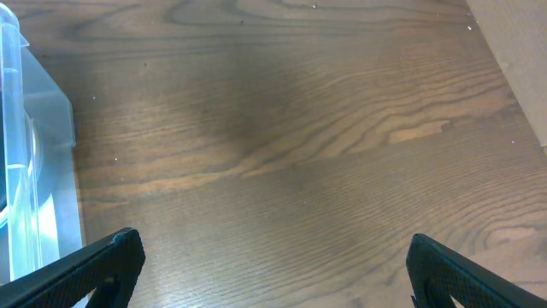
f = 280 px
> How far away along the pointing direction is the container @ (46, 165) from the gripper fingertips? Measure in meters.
Something like 0.212 meters.
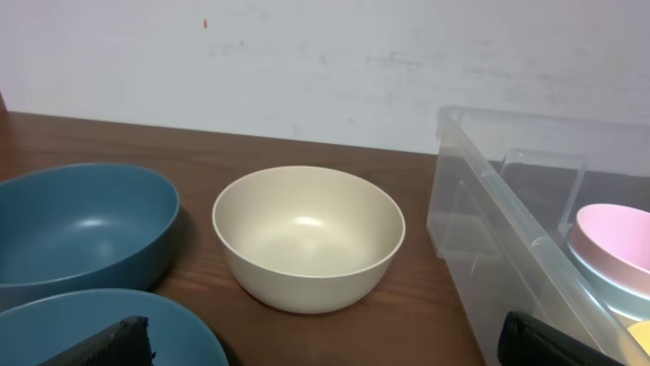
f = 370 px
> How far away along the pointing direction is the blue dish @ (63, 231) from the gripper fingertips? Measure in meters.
Something like 0.237 meters.
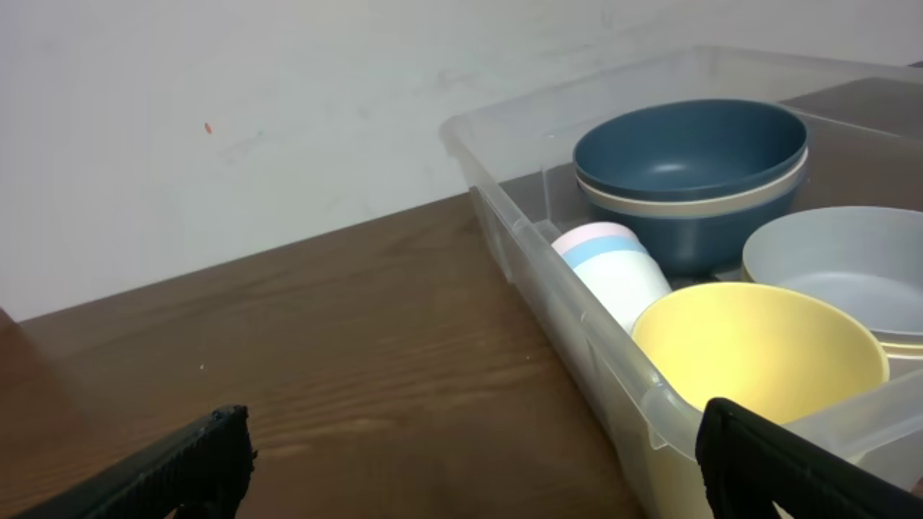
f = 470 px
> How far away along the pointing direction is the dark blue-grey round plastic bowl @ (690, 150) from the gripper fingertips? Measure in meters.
Something like 0.350 meters.
